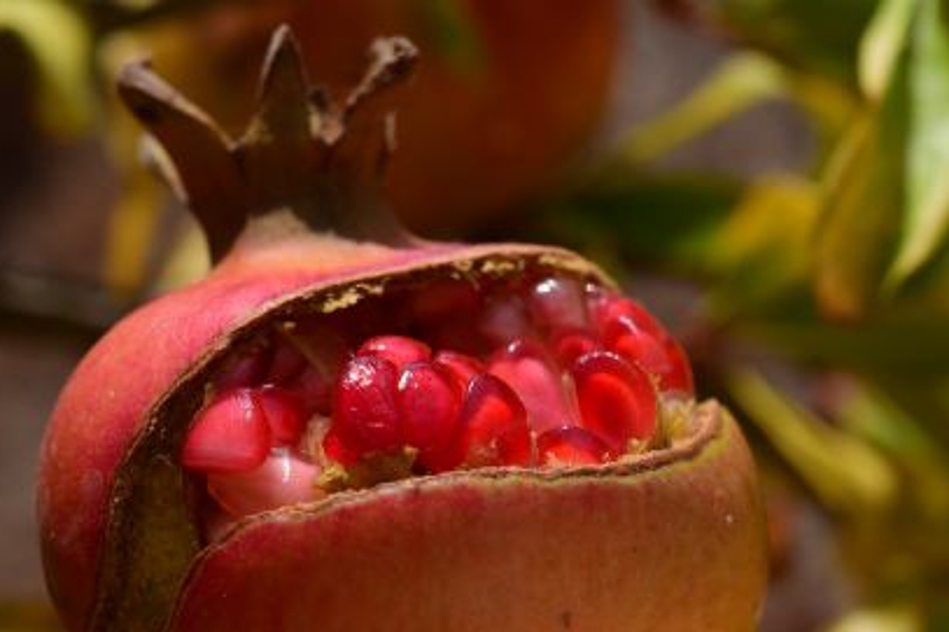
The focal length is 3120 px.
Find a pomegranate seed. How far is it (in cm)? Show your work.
Pixel: (266, 486)
Edge pixels: (213, 495), (318, 472)
Apparent span = sqrt((318 - 213)^2 + (495 - 472)^2) = 107 px
Physical span ≈ 1.1 cm
Depth = focal length * physical span / apparent span = 3120 * 1.1 / 107 = 32.1 cm
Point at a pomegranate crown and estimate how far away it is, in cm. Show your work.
Pixel: (283, 150)
Edge pixels: (152, 136), (392, 150)
Apparent span = sqrt((392 - 152)^2 + (150 - 136)^2) = 240 px
Physical span ≈ 2.6 cm
Depth = focal length * physical span / apparent span = 3120 * 2.6 / 240 = 33.8 cm
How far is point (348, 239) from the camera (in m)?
0.330
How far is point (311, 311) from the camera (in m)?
0.310
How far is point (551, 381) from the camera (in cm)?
31.8
